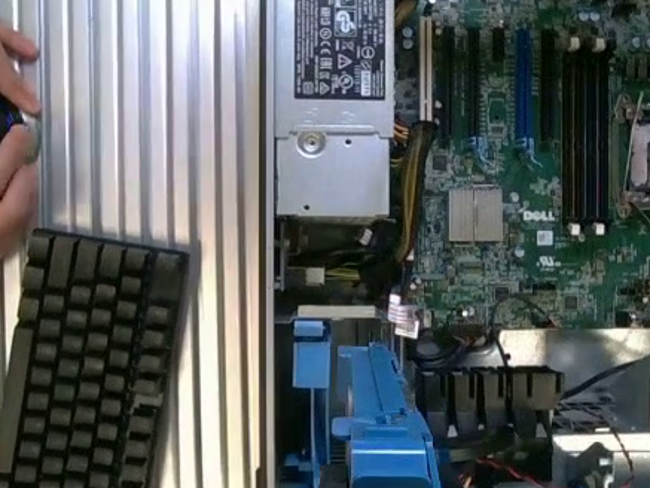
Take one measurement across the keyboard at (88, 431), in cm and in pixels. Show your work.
True size ≈ 12.3 cm
Opposite edges: (0, 416), (155, 443)
Apparent size = √((155 - 0)² + (443 - 416)²) = 157 px
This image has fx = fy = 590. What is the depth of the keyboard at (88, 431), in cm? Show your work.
Depth = focal length · true size / apparent size = 590 · 12.3 / 157 = 46.2 cm
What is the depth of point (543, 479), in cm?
41.1
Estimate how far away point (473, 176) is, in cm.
47.9
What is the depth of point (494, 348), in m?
0.487
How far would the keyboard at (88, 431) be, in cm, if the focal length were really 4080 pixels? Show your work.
Depth = focal length · true size / apparent size = 4080 · 12.3 / 157 = 319.6 cm
